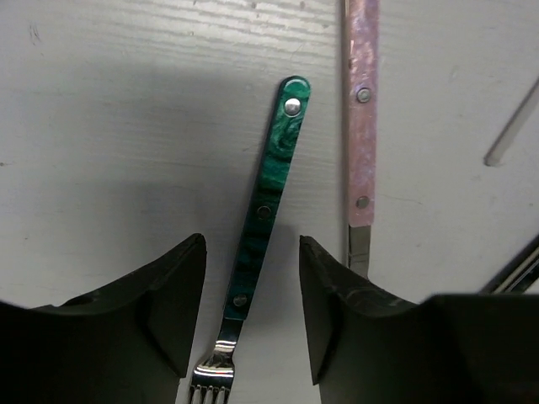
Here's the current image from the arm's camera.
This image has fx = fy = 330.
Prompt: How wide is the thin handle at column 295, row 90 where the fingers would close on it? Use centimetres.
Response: I'd put it at 1.2 centimetres.

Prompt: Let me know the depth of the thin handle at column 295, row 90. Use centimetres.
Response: Around 13.0 centimetres.

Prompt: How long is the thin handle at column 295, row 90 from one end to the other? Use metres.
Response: That's around 0.117 metres.

